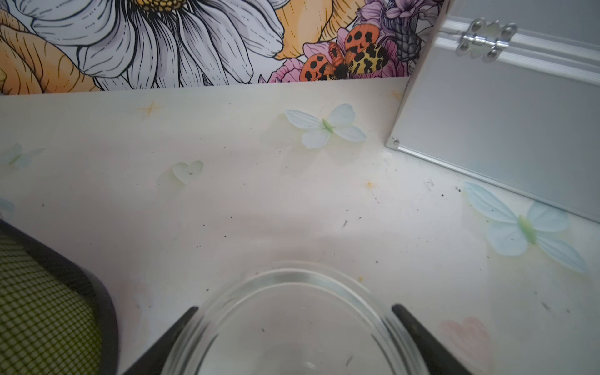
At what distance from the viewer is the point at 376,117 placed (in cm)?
30.6

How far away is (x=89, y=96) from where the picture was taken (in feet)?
0.993

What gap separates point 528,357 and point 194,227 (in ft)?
0.949

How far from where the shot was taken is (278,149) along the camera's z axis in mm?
265

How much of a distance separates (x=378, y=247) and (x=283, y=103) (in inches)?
8.99

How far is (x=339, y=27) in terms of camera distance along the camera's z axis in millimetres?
317

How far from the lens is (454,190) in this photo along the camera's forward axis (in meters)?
0.241

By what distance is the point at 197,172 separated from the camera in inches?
9.35

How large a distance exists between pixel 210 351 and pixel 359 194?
18.7cm

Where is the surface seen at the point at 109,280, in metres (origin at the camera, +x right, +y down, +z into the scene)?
(-0.152, 0.065, 0.172)

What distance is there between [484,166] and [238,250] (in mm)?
274

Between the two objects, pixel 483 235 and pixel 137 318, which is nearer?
pixel 137 318

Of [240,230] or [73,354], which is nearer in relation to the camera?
[73,354]

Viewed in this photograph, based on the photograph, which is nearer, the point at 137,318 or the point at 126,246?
the point at 137,318

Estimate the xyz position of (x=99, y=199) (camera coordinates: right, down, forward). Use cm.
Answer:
(-19.8, 0.3, 21.3)

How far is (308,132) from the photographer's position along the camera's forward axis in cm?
28.4

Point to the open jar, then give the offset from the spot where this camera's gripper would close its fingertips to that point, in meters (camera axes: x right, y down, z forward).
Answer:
(292, 341), offset (-0.002, 0.048, 0.058)

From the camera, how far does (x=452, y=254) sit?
0.654 feet
